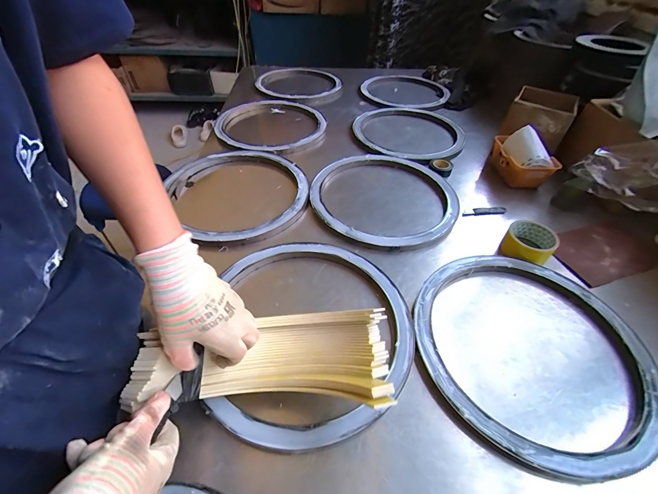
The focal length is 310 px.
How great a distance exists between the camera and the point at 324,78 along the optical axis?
1.241m

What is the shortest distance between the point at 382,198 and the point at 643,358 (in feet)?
1.705

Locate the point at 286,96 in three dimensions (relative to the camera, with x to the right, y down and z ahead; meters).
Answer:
(-0.149, -0.532, 1.083)

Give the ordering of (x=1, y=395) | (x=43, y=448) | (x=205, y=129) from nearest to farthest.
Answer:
(x=1, y=395), (x=43, y=448), (x=205, y=129)

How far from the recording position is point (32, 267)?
0.205 metres

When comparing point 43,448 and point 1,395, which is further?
point 43,448

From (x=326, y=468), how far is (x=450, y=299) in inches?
12.91

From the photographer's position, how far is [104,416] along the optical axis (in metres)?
0.318

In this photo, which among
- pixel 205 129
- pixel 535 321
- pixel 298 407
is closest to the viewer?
pixel 298 407

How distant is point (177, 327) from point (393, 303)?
1.094ft

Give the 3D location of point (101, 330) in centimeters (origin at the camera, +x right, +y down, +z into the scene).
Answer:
(-22.6, 8.3, 30.4)

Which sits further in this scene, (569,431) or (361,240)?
(361,240)

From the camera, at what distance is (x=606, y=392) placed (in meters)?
0.430

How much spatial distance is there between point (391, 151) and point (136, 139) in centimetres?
65.6

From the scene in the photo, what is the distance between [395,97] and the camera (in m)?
1.172

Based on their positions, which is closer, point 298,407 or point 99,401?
point 99,401

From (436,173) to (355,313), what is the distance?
50.0cm

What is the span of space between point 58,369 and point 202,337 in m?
0.113

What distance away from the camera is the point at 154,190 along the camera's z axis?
0.302 meters

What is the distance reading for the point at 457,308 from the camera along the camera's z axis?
0.525 metres

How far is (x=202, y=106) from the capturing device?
8.047ft

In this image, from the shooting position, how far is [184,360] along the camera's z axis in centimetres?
32.5

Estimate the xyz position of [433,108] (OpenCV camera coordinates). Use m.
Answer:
(0.350, -0.466, 1.034)
